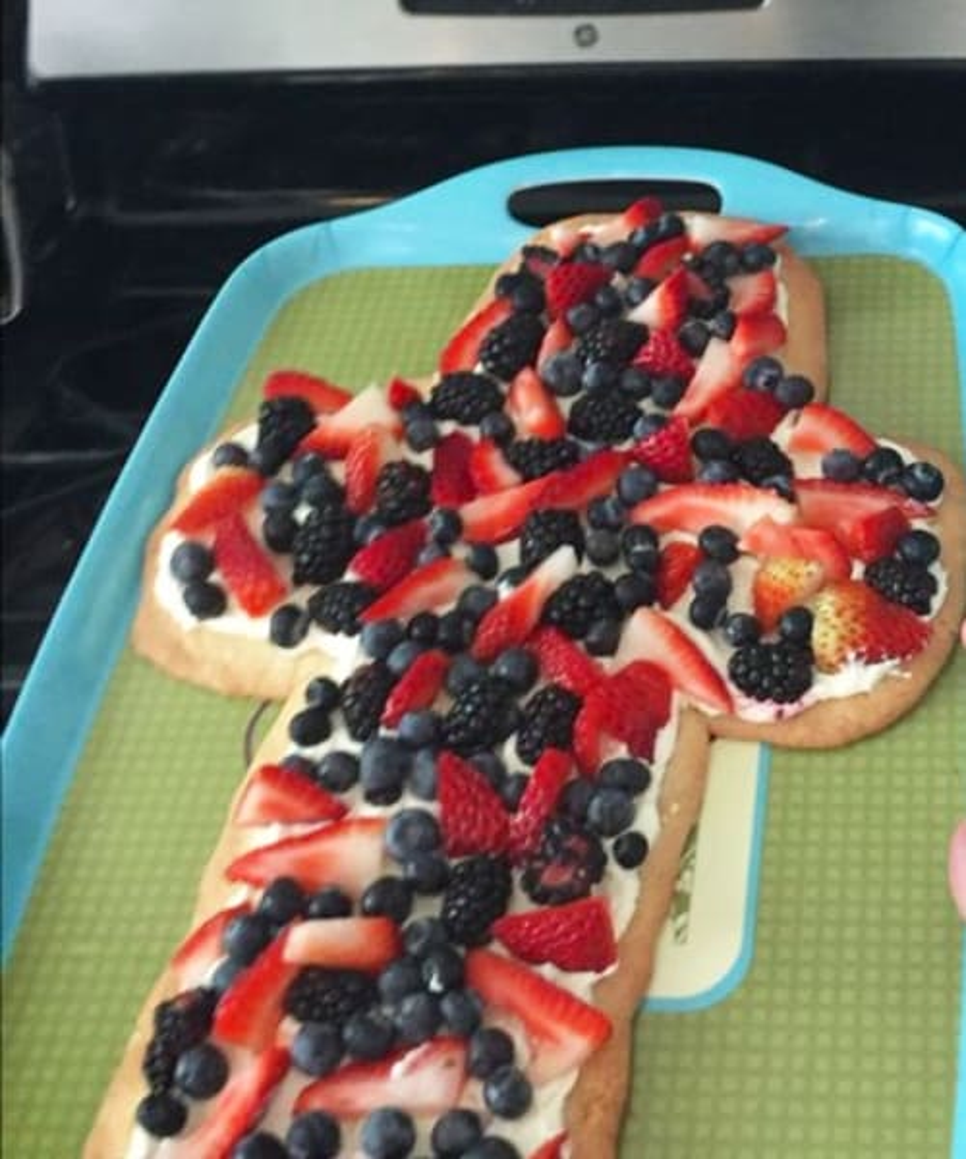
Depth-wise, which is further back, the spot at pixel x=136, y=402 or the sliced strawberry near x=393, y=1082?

Farther: the spot at pixel x=136, y=402

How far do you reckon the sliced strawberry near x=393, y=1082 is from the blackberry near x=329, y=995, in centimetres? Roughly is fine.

About 3 centimetres.

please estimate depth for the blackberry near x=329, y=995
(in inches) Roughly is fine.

Somewhere near 29 inches.

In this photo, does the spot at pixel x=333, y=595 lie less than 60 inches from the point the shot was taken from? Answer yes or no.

yes

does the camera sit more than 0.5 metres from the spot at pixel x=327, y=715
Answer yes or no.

yes

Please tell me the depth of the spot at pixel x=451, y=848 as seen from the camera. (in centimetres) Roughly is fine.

That's 77 centimetres.

